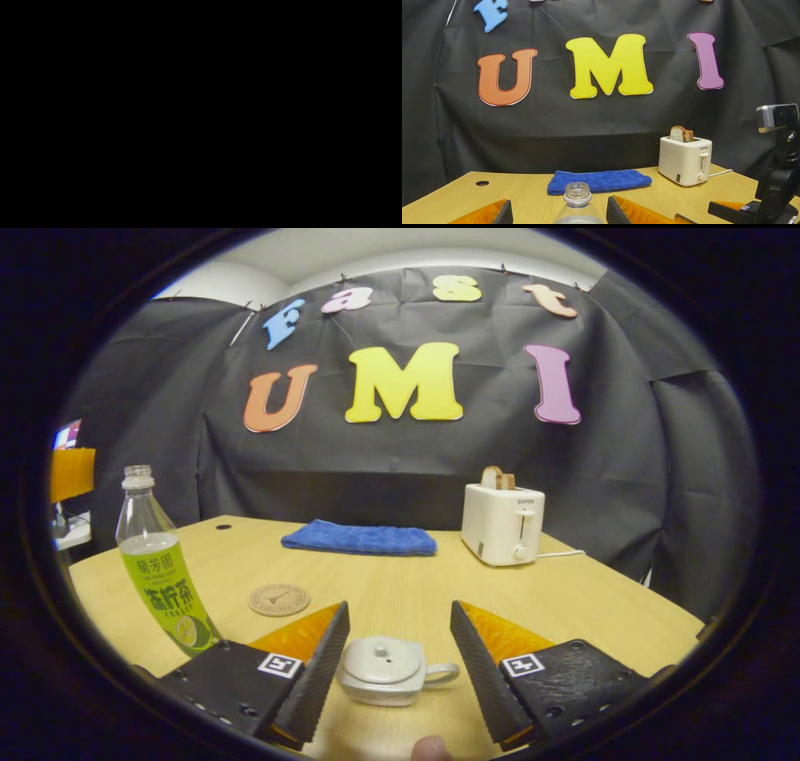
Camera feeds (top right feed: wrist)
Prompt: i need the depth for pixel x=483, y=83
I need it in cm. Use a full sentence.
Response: Along the camera's viewing axis, pixel x=483, y=83 is 70.0 centimeters out.

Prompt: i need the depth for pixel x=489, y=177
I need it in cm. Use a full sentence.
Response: Along the camera's viewing axis, pixel x=489, y=177 is 58.0 centimeters out.

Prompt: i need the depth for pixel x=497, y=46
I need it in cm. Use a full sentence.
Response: Along the camera's viewing axis, pixel x=497, y=46 is 73.9 centimeters out.

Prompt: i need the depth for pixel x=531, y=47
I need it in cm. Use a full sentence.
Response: Along the camera's viewing axis, pixel x=531, y=47 is 73.4 centimeters out.

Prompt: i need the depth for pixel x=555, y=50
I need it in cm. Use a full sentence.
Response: Along the camera's viewing axis, pixel x=555, y=50 is 72.7 centimeters out.

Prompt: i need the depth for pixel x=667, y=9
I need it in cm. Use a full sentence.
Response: Along the camera's viewing axis, pixel x=667, y=9 is 77.1 centimeters out.

